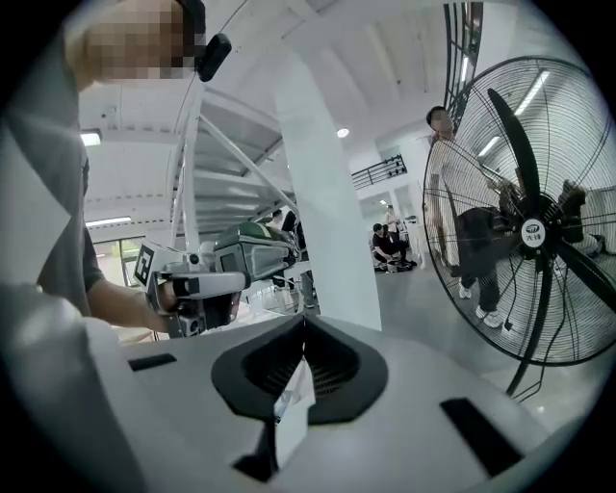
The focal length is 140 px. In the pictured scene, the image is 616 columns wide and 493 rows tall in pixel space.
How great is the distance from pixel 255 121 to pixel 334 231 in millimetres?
760

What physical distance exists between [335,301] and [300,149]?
0.707 m

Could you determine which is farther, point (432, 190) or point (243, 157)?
point (243, 157)

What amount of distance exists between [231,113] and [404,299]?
7.183 ft

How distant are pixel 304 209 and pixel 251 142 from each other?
0.658 m

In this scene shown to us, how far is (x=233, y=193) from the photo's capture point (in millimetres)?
605

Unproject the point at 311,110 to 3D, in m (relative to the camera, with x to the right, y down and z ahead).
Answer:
(0.018, -0.634, 0.568)

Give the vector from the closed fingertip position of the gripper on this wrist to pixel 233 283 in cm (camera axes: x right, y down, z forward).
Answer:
(-8.4, 0.0, 5.5)

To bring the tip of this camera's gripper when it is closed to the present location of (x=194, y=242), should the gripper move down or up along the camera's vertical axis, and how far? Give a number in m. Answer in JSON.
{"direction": "up", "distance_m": 0.047}

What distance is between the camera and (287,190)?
0.683m

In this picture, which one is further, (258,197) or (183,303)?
(258,197)

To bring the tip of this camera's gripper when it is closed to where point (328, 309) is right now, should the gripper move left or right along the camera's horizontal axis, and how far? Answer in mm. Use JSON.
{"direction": "right", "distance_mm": 101}

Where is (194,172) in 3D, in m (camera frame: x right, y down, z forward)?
(-0.345, -0.205, 0.353)

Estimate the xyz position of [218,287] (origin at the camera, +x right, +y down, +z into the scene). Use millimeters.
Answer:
(-106, 56, 151)

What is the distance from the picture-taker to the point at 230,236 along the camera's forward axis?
0.518 m

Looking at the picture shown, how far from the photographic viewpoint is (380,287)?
194.4 centimetres

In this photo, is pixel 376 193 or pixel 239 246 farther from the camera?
pixel 376 193

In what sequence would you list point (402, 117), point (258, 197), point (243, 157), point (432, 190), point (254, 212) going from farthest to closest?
point (402, 117) > point (254, 212) > point (258, 197) > point (243, 157) > point (432, 190)

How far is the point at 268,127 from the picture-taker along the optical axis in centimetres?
73.7

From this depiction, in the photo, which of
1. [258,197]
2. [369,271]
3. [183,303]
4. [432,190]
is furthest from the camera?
[258,197]

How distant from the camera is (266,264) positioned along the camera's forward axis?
55.4 cm

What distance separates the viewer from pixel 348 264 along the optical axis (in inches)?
22.04

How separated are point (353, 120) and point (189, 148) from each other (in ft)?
20.478

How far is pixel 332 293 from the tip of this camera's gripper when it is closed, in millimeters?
532

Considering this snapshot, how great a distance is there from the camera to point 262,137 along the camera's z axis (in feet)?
2.646

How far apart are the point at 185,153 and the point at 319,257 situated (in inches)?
24.28

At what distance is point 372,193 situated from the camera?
16.664ft
